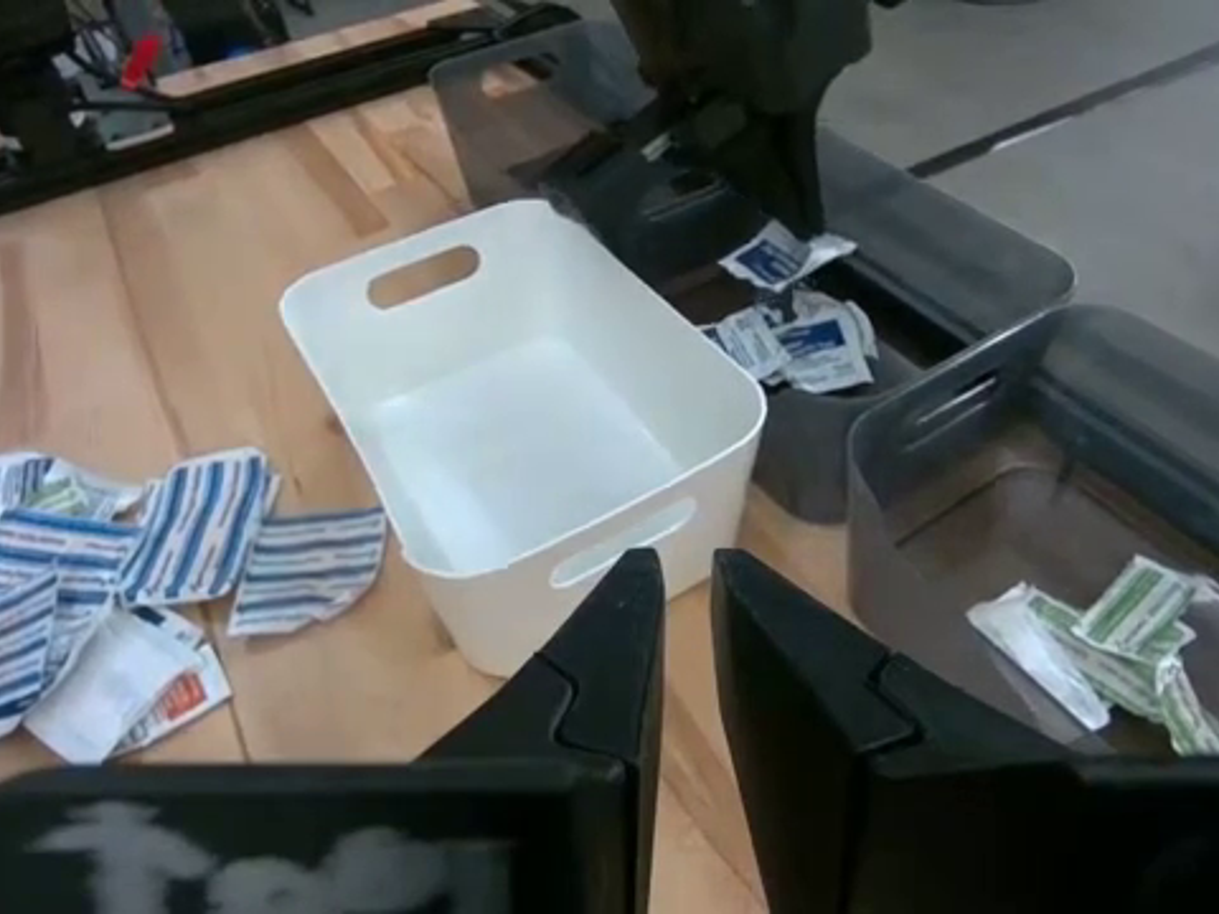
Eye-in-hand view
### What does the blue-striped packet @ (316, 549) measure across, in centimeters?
5.8 cm

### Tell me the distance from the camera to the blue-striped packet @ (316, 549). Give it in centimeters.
36.0 cm

